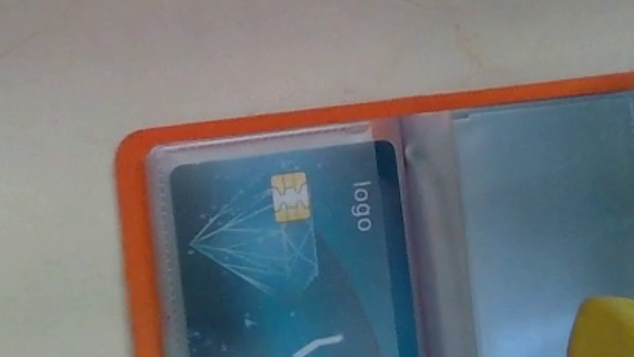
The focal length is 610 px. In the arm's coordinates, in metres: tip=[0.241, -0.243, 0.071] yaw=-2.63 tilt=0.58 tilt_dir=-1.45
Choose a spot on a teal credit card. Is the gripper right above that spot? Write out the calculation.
Teal credit card: pixel (293, 268)
Where the gripper would land: (210, 273)
Gap right in the image ≈ 0.020 m
Gap up in the image ≈ 0.000 m
Image right, in the arm's axes = (cos(yaw), sin(yaw)) = (cos(-2.63), sin(-2.63)) = (-0.872, -0.490)
Image up, in the arm's axes = (-sin(yaw), cos(yaw)) = (0.490, -0.872)
Move = gap right × image right + gap up × image up = 0.020 × (-0.872, -0.490) + 0.000 × (0.490, -0.872) = (-0.017, -0.010) m
Goal = tip + move = (0.241, -0.243) + (-0.017, -0.010) = (0.224, -0.253) m
Distance to move = √((-0.017)² + (-0.010)²) = 0.01972 m
Lined up (within 0.02 m)? 0.01972 < 0.02, so yes
